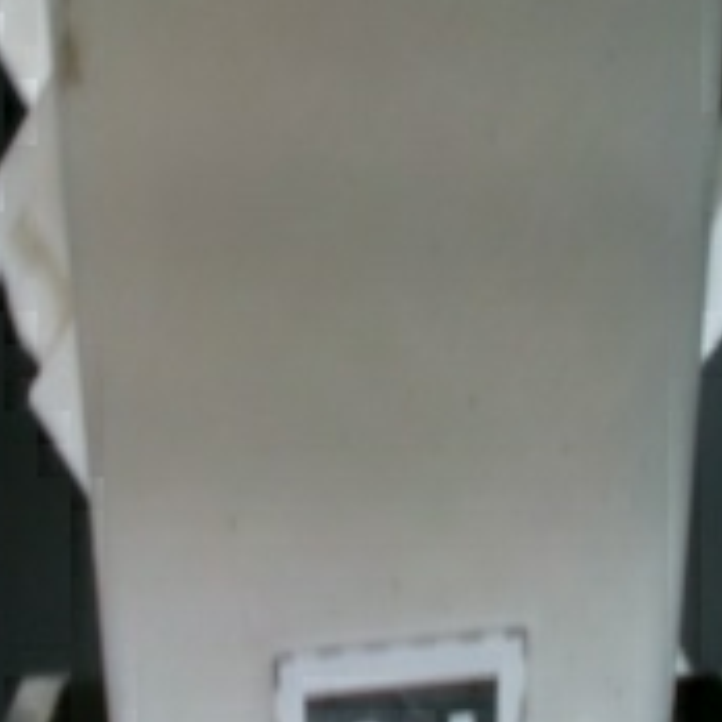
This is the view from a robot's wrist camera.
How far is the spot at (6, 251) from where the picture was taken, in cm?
9.2 cm
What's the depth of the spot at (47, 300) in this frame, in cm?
9.3 cm
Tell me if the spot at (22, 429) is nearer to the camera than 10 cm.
No
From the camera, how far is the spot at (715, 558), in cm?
25.6 cm
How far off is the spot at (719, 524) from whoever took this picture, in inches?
10.0 in
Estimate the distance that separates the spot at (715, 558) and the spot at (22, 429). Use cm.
26.0 cm
